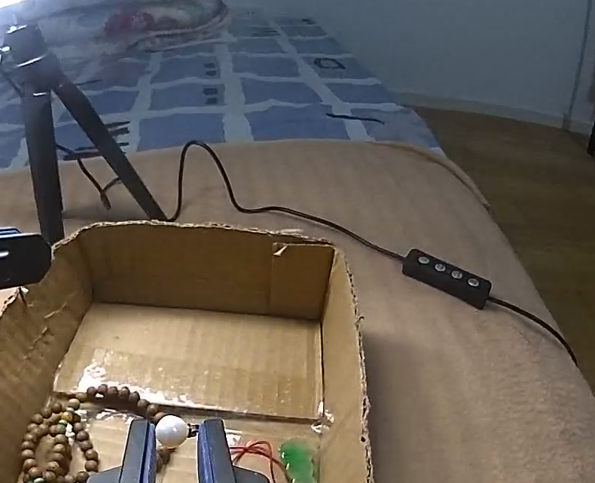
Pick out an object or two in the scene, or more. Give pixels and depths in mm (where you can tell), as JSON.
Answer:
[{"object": "open cardboard box", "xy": [358, 326]}, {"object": "white pearl earring", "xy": [172, 433], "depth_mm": 211}, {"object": "black tripod", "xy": [50, 146], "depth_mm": 276}]

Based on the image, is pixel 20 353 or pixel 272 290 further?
pixel 272 290

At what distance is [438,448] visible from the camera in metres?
0.229

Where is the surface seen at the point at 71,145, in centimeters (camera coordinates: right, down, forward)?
(-28.6, -13.5, 54.9)

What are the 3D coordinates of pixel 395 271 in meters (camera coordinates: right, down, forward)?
(0.074, 0.021, 0.347)

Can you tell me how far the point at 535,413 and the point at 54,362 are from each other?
0.299 metres

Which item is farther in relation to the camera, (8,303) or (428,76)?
(428,76)

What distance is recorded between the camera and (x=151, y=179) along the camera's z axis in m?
0.443

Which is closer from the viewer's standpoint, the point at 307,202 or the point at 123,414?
the point at 123,414

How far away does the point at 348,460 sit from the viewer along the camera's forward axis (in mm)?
176

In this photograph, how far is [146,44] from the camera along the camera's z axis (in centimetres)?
96.0

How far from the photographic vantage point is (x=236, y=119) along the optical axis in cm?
60.2

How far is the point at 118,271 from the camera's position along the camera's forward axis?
0.277 meters

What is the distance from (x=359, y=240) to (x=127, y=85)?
580 millimetres

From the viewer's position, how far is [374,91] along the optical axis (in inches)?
29.38

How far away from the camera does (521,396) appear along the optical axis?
0.262 m

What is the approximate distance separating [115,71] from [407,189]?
65.6 centimetres

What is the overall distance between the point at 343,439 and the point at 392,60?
5.151 ft
